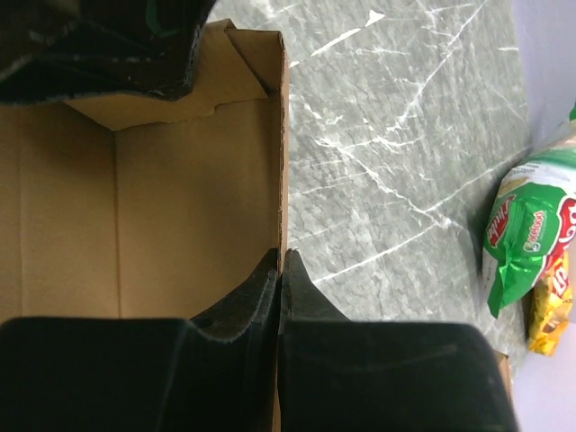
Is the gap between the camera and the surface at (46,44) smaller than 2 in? no
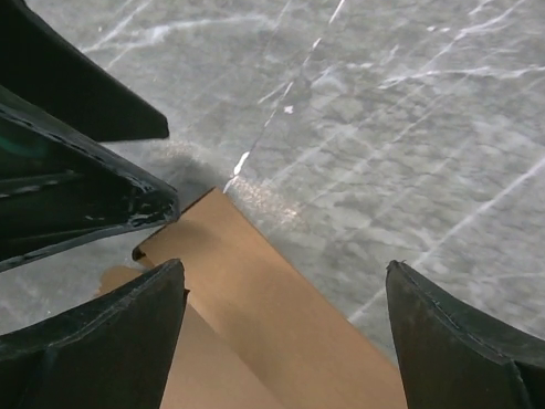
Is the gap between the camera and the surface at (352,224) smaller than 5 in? no
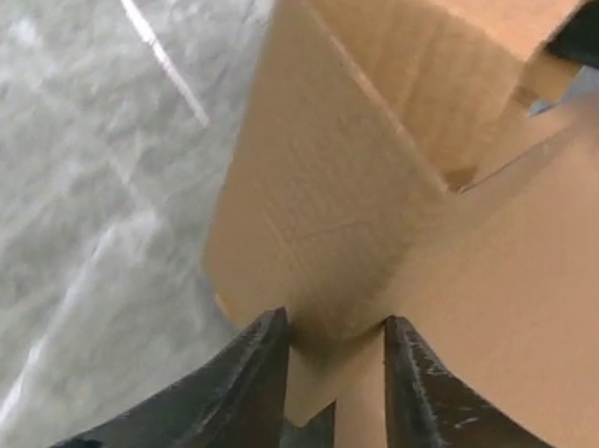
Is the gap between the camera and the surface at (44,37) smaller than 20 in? yes
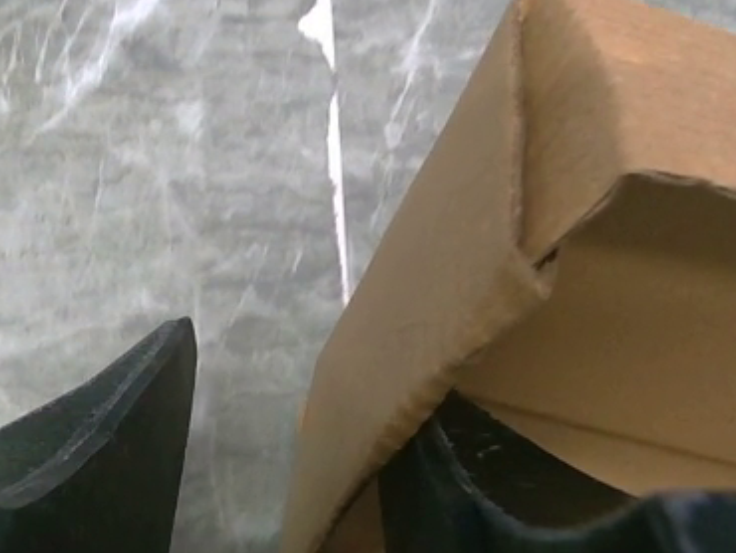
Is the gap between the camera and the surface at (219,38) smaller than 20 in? yes
